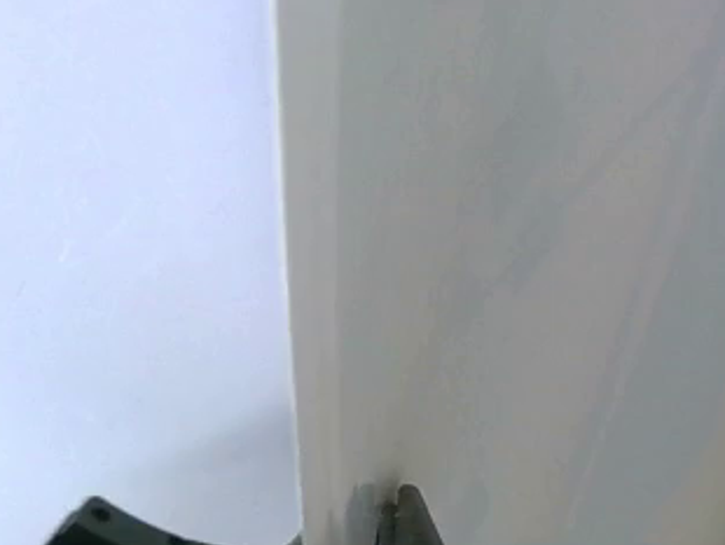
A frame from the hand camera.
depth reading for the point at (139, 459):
0.813 m
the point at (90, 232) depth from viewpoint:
0.771 m
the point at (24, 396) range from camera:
0.780 m
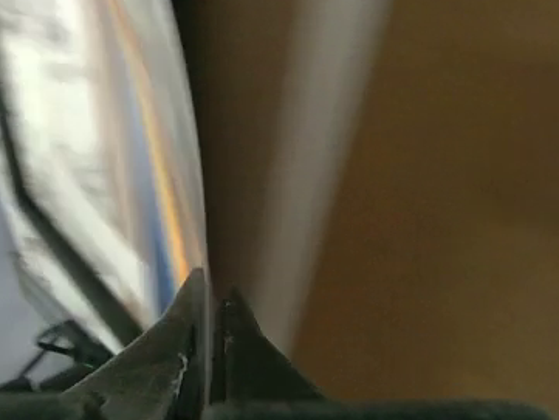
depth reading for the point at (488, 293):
0.194 m
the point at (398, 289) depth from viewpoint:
0.225 m
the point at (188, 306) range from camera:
0.124 m
